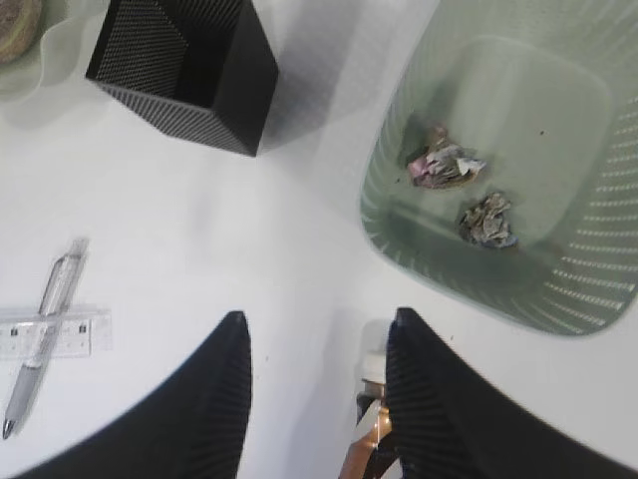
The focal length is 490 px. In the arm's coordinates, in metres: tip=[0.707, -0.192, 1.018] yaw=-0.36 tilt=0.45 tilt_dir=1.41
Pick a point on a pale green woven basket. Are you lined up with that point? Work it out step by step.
Pale green woven basket: pixel (530, 80)
Going straight down, the gripper lands at: (341, 261)
Offset right in the picture: about 0.134 m
Offset up in the picture: about 0.126 m
Picture right, in the arm's axes = (cos(yaw), sin(yaw)) = (cos(-0.36), sin(-0.36)) = (0.936, -0.352)
Picture up, in the arm's axes = (-sin(yaw), cos(yaw)) = (0.352, 0.936)
Move = offset right * picture right + offset up * picture up = 0.134 * (0.936, -0.352) + 0.126 * (0.352, 0.936) = (0.170, 0.071) m
Target = tip + move = (0.707, -0.192) + (0.170, 0.071) = (0.877, -0.121) m
Distance to move = sqrt(0.170^2 + 0.071^2) = 0.184 m
Lined up (within 0.02 m)? 0.184 >= 0.02, so no
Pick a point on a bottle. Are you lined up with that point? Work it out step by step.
Bottle: pixel (373, 458)
Going straight down, the gripper lands at: (341, 261)
Offset right in the picture: about 0.019 m
Offset up in the picture: about -0.113 m
Picture right, in the arm's axes = (cos(yaw), sin(yaw)) = (cos(-0.36), sin(-0.36)) = (0.936, -0.352)
Picture up, in the arm's axes = (-sin(yaw), cos(yaw)) = (0.352, 0.936)
Move = offset right * picture right + offset up * picture up = 0.019 * (0.936, -0.352) + (-0.113) * (0.352, 0.936) = (-0.022, -0.112) m
Target = tip + move = (0.707, -0.192) + (-0.022, -0.112) = (0.685, -0.304) m
Distance to move = sqrt((-0.022)^2 + (-0.112)^2) = 0.114 m
Lined up (within 0.02 m)? 0.114 >= 0.02, so no
